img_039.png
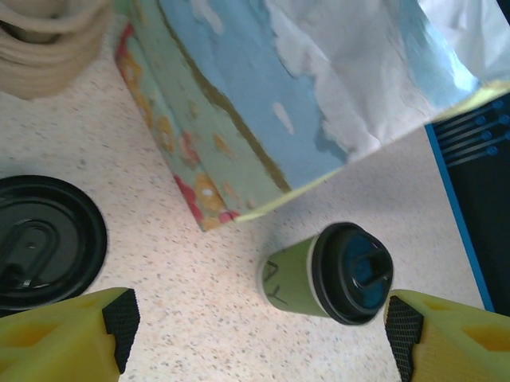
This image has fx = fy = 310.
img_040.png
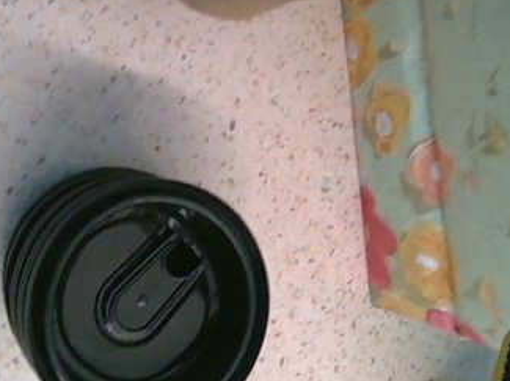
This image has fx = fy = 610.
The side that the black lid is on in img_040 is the left.
